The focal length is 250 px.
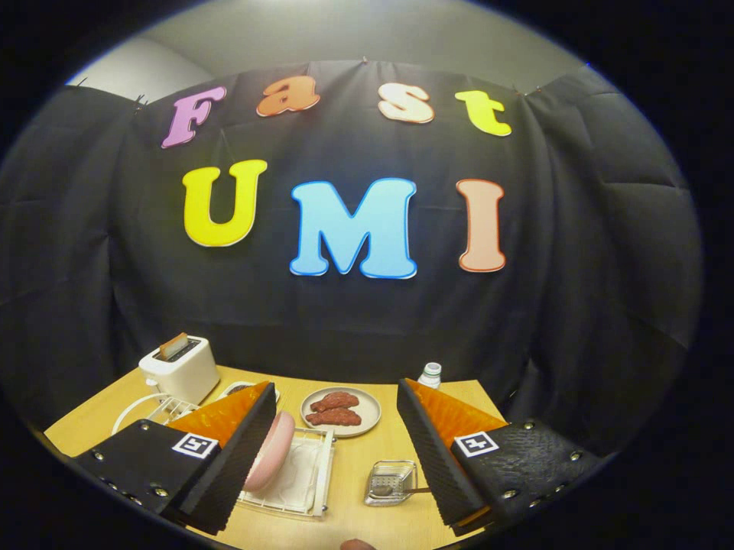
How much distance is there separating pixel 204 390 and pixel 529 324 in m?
1.020

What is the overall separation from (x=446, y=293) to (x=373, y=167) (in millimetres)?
444

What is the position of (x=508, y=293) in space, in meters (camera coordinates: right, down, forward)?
(0.436, 0.060, 0.682)

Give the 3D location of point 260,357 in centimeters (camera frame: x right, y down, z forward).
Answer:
(-33.1, 29.7, 69.7)

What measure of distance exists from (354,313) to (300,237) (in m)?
0.281

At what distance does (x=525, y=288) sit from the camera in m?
0.682

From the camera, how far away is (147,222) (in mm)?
600

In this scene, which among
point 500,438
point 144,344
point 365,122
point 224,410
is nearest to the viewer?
point 500,438

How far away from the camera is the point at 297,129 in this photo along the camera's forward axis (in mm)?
614

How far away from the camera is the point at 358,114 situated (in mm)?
611

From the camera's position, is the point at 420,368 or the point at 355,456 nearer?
the point at 355,456

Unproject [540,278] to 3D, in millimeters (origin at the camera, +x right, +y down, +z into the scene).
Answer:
(568, 5, 676)

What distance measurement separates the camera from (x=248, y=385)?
59.3 cm

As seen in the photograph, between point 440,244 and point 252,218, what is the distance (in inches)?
20.84

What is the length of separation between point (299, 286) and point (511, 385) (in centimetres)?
86.9

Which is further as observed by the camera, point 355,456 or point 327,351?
point 327,351

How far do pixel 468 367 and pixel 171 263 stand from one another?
1045mm

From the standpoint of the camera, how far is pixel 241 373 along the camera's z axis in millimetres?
665

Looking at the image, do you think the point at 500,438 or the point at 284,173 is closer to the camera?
the point at 500,438

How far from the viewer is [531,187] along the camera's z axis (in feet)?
2.088

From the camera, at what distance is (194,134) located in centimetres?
58.0

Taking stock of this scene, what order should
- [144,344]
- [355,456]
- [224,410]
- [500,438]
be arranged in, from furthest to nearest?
[144,344]
[355,456]
[224,410]
[500,438]

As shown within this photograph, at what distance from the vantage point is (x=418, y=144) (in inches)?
24.59
